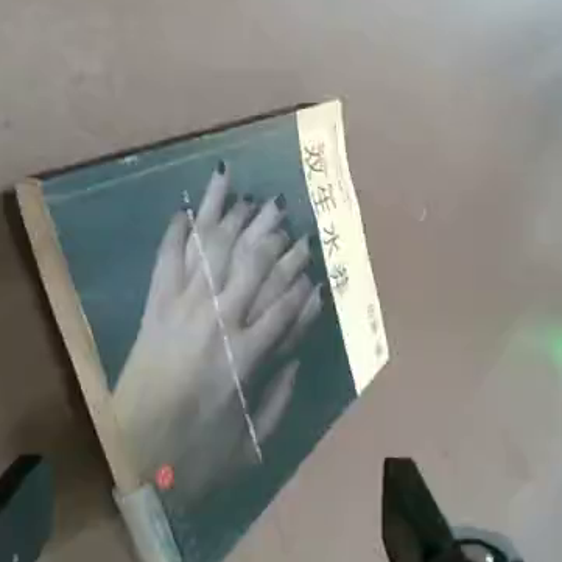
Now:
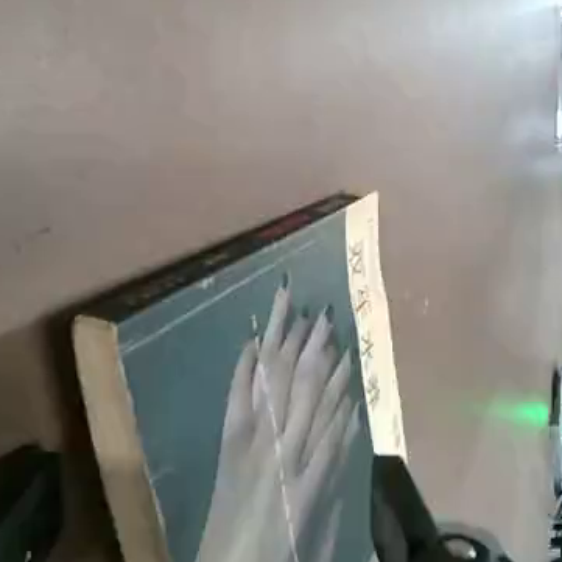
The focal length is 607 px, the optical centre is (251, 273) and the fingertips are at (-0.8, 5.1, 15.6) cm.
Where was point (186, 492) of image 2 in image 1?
[113, 316]
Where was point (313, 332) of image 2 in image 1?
[259, 215]
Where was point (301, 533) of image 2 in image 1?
[247, 377]
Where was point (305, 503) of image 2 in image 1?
[252, 354]
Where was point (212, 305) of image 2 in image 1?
[137, 178]
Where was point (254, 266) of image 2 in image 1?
[184, 152]
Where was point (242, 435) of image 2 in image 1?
[174, 284]
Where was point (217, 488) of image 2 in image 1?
[145, 319]
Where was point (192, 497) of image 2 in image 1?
[119, 320]
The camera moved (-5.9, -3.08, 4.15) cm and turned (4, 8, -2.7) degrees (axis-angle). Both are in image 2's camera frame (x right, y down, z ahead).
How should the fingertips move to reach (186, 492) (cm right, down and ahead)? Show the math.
Match in image 1: (113, 316)
Lens distortion: small
Corrected for the turn = (113, 316) rotated by (-4, -8, 2.7) degrees = (16, 353)
Disparity in x = 16 - 186 = -170 px
Pixels from centre = 16 - 251 = -235 px
Depth = (focal length × move right - pixels from centre × move ahead) / disparity = (607 × (-5.9) - (-235) × 4.15) / (-170) = (-3581.3 - (-975.25)) / (-170) = -2606.05 / (-170) = 15.3 cm
Right of the camera = (x - centre x) × depth / focal length = (186 - 251) × 15.3 / 607 = -1.6 cm
Down from the camera = (y - centre y) × depth / focal length = (492 - 273) × 15.3 / 607 = 5.5 cm
From the fingertips = (right, down, depth) - fingertips = (-1.6, 5.5, 15.3) - (-0.8, 5.1, 15.6) = (-0.8, 0.4, -0.3) cm
Between the fingers? yes
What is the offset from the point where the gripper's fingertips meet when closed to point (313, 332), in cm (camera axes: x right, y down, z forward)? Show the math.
Match in image 1: (259, 215)
Lens distortion: small
Corrected for the turn = (259, 215) rotated by (-4, -8, 2.7) degrees = (176, 256)
Disparity in x = 176 - 313 = -137 px
Pixels from centre = 176 - 251 = -75 px
Depth = (focal length × move right - pixels from centre × move ahead) / disparity = (607 × (-5.9) - (-75) × 4.15) / (-137) = (-3581.3 - (-311.25)) / (-137) = -3270.05 / (-137) = 23.9 cm
Right of the camera = (x - centre x) × depth / focal length = (313 - 251) × 23.9 / 607 = 2.4 cm
Down from the camera = (y - centre y) × depth / focal length = (332 - 273) × 23.9 / 607 = 2.3 cm
From the fingertips = (right, down, depth) - fingertips = (2.4, 2.3, 23.9) - (-0.8, 5.1, 15.6) = (3.2, -2.8, 8.3) cm
Between the fingers? no
